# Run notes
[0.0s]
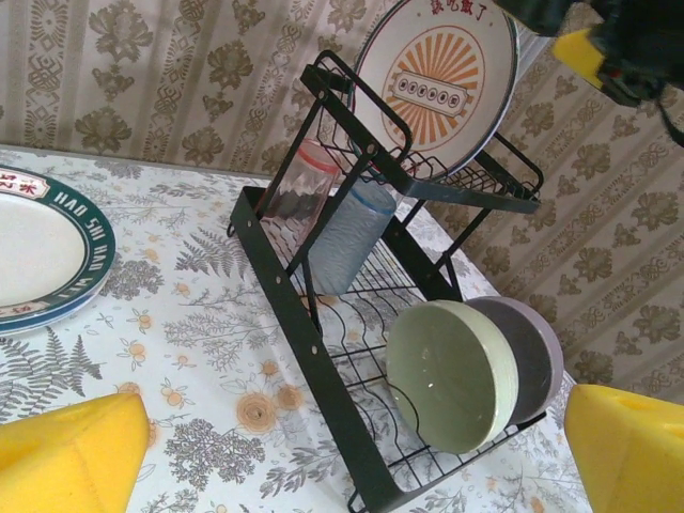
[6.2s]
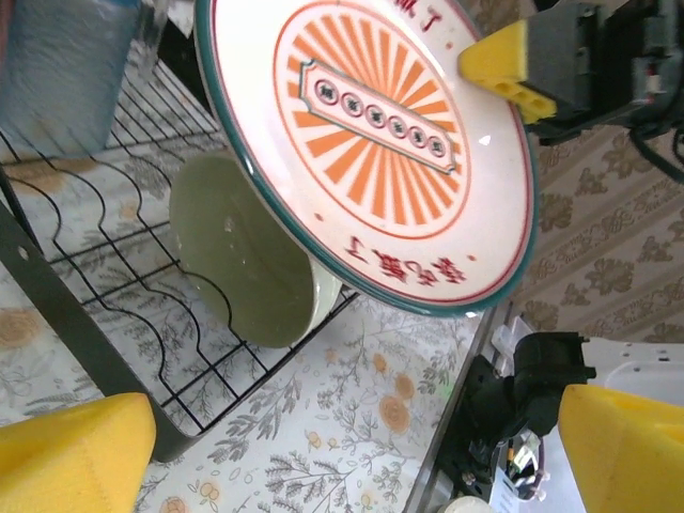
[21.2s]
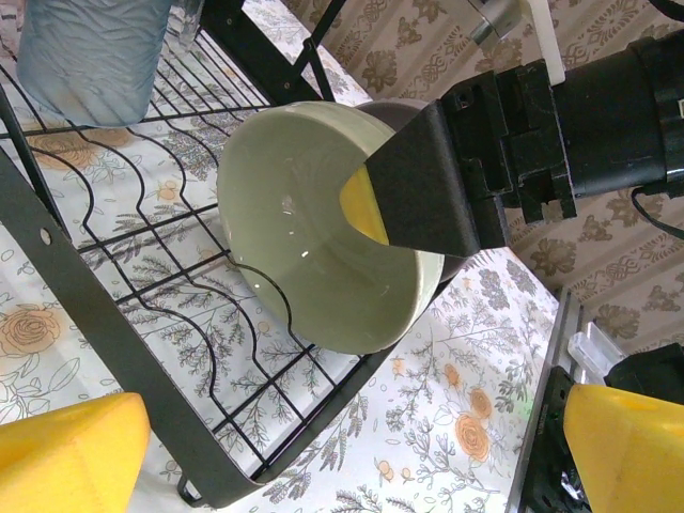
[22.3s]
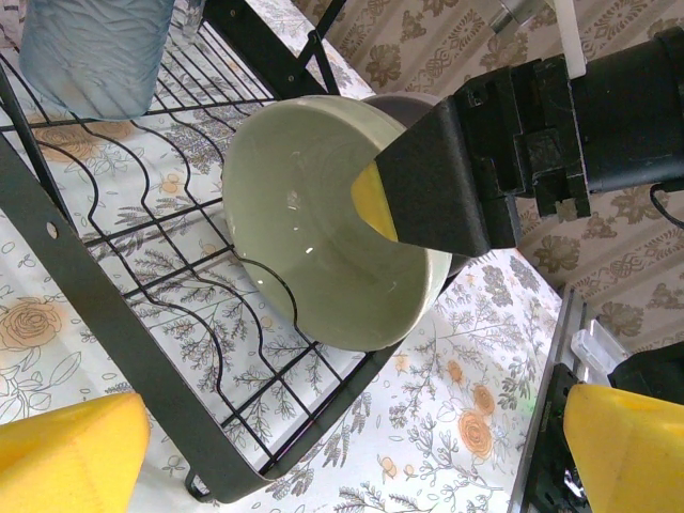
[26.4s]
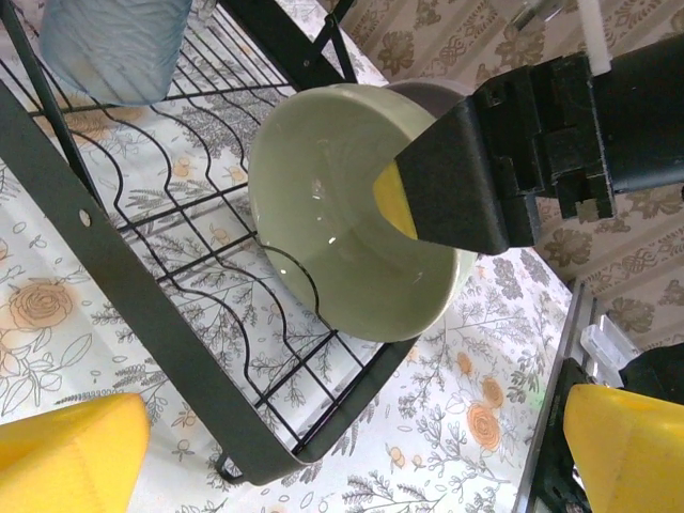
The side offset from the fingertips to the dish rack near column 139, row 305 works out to 96 mm left.
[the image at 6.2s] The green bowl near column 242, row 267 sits 357 mm from the camera.
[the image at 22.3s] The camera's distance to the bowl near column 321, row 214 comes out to 284 mm.
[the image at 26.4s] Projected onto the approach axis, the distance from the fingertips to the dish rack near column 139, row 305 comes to 91 mm.
